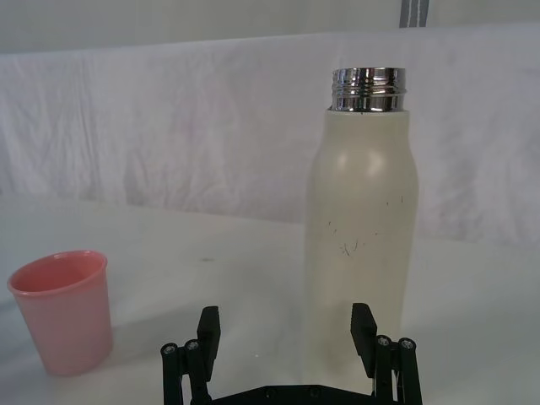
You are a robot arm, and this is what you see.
- Depth to pixel x=369, y=168, please. Answer in cm. No need to be exact. Just the number.
= 18
- I'd like the distance from the camera to the thermos at x=362, y=237. Answer in cm. No need to be exact. Just the number.
= 19
- Does pixel x=197, y=105 lie farther from the camera than pixel x=435, y=309?
= yes
- Give me the range from the camera to pixel x=263, y=199. Answer in cm. No need to be exact. Just the number.
= 65
- What is the distance between the camera and pixel x=357, y=99, in cm? No need to be exact. Just the number.
= 18
- please estimate depth for pixel x=67, y=268
Answer in cm. No need to be exact. Just the number.
= 29
- Can you estimate how far pixel x=435, y=309 is from the thermos at x=362, y=237, in cm? No need to be exact. Just the number.
= 21
